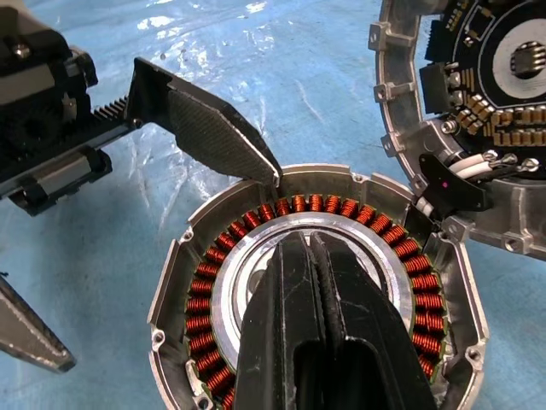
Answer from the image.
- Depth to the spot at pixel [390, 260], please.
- Maybe 104 millimeters.
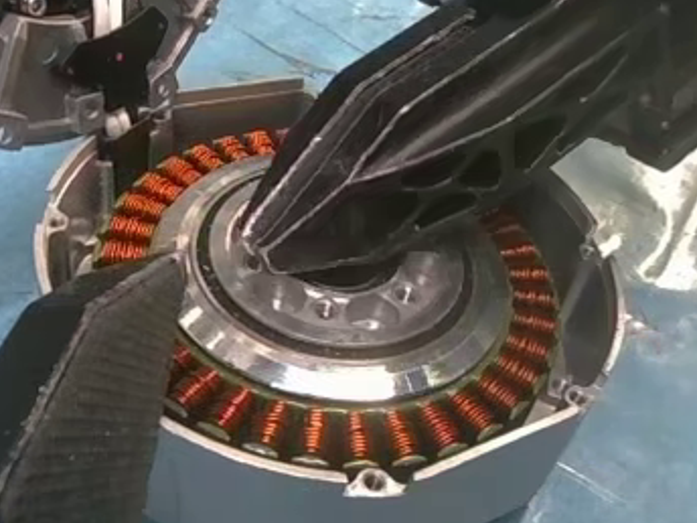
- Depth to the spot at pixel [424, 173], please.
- Maybe 114 millimeters.
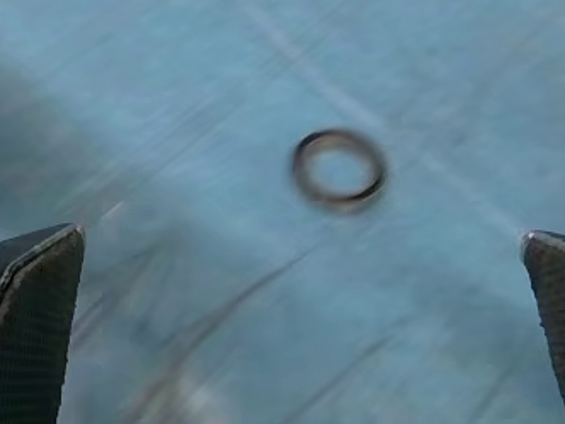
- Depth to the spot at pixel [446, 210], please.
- Maybe 147 millimeters.
